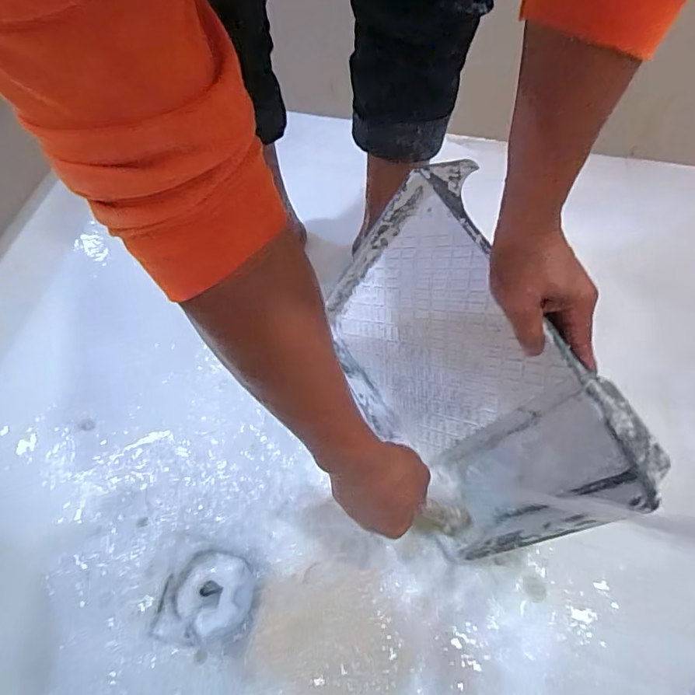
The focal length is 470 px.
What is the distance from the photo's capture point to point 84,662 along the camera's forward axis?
1.734ft

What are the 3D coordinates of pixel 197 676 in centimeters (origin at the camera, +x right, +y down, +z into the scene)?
(-16.7, 36.5, 52.5)

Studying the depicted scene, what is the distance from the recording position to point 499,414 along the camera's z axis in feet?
1.646

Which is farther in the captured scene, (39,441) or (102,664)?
(39,441)

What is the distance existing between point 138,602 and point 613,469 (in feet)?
1.772

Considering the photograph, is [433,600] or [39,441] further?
[39,441]

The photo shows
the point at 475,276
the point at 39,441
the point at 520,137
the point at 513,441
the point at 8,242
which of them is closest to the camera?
the point at 520,137

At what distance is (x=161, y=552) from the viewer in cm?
58.7

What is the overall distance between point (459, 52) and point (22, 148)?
33.03 inches

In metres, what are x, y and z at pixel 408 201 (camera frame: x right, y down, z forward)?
(0.064, -0.153, 0.499)

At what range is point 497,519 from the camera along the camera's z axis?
57.1 cm

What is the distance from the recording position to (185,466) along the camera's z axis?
0.637 meters

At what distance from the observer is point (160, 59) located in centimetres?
20.6

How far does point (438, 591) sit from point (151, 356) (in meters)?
0.530

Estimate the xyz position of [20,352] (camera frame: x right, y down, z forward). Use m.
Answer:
(-0.502, 0.008, 0.728)

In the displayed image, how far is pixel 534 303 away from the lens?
37.5cm

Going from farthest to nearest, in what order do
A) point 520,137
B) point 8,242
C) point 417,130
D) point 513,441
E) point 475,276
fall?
point 8,242 → point 417,130 → point 513,441 → point 475,276 → point 520,137

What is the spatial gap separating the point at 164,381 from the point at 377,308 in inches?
13.76

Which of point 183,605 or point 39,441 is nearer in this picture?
point 183,605

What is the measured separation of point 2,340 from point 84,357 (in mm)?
123

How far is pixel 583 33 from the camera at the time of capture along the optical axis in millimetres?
289

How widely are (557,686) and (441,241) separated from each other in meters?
0.493

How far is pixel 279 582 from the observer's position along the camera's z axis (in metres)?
0.569
